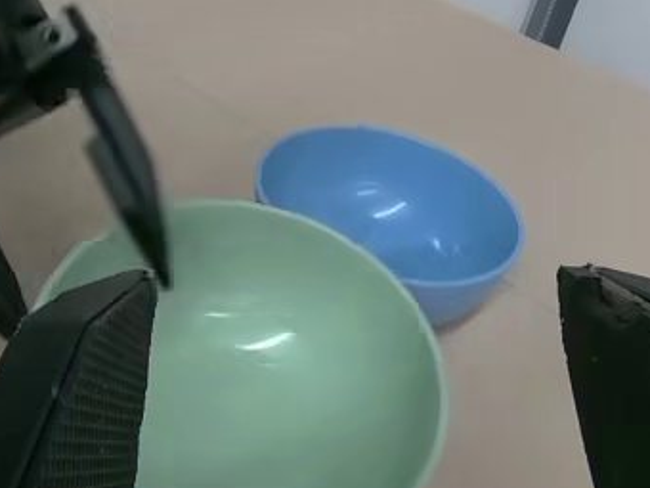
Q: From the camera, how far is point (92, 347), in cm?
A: Around 7.5 centimetres.
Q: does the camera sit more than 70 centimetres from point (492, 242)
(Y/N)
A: N.
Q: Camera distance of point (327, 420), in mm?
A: Depth: 281 millimetres.
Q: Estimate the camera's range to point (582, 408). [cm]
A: It's about 9.5 centimetres away.
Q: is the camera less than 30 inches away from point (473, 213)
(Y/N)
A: Y.
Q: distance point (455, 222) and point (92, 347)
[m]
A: 0.332 metres
